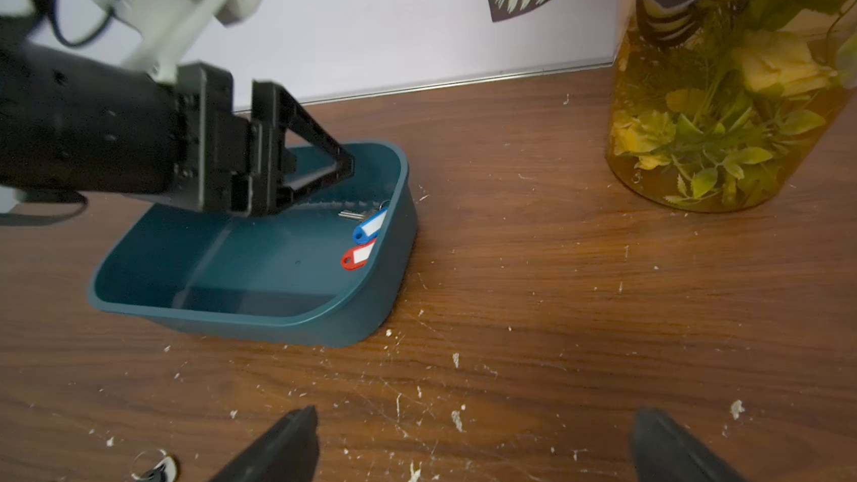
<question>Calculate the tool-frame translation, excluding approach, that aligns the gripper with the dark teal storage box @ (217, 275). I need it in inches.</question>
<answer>Left 9.6 in, down 3.8 in.</answer>
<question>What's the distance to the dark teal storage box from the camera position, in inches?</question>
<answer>13.4 in.</answer>
